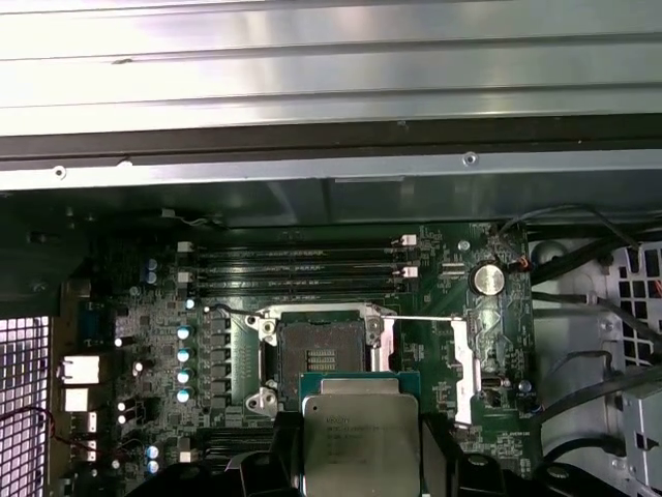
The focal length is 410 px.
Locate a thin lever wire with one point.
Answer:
(424, 318)

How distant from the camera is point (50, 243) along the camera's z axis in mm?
211

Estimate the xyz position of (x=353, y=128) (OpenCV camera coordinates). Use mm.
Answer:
(8, -41, 135)

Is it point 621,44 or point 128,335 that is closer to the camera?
point 128,335

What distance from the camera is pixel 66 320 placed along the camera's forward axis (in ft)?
0.851

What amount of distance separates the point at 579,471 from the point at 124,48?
39.0cm

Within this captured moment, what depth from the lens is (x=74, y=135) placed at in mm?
138

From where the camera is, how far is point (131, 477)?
0.895 ft

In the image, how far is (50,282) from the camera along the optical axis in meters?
0.227

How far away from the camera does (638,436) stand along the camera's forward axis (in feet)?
0.626

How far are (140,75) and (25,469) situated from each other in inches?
11.12

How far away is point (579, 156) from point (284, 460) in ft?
0.436

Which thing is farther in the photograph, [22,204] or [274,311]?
[274,311]

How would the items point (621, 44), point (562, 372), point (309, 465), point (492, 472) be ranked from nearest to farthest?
point (492, 472) → point (309, 465) → point (562, 372) → point (621, 44)

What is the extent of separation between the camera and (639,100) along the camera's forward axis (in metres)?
0.311

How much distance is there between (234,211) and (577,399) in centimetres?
22.4

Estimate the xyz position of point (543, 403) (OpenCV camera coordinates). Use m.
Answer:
(0.148, 0.103, 0.281)

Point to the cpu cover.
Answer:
[460,357]

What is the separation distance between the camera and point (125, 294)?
28.4 centimetres
